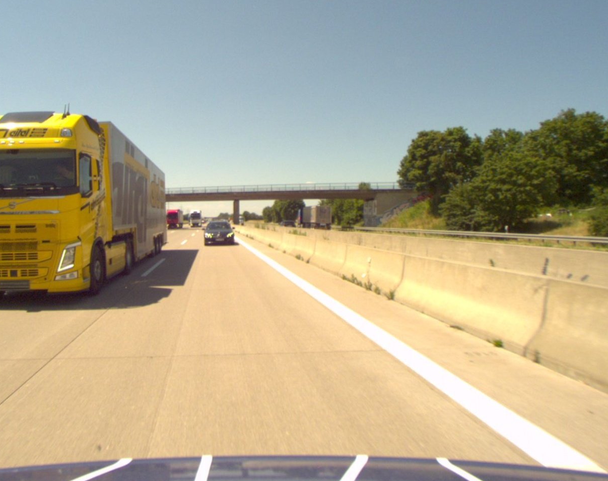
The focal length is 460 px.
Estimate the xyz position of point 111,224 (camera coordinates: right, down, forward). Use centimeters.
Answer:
(-469, -38, 1035)

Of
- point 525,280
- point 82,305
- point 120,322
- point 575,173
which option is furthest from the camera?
point 575,173

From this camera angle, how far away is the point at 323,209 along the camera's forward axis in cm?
7119

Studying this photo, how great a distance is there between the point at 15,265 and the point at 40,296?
7.27ft

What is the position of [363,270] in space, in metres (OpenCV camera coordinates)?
(1.19, 0.65, 10.77)

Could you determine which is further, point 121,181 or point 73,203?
point 121,181

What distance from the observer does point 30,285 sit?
7669 millimetres

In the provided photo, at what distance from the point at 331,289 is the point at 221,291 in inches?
97.2

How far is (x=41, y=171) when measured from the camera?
31.1ft

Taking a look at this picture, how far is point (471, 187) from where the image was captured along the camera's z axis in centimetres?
5140

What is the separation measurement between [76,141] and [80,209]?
4.37 feet

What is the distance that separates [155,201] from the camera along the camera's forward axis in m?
18.8

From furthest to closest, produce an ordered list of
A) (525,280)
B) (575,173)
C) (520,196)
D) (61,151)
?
(575,173) → (520,196) → (525,280) → (61,151)

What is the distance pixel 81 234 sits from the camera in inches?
319

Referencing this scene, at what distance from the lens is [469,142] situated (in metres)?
66.4

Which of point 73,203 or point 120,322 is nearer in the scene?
point 120,322

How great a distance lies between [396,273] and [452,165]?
200 ft

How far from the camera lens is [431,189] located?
69.3 meters

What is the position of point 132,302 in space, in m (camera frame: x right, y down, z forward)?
(-3.58, 1.28, 8.97)

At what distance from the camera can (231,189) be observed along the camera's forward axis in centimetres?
7807

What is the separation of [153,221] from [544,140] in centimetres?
6081

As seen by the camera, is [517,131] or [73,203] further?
[517,131]

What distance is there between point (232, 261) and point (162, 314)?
30.1ft
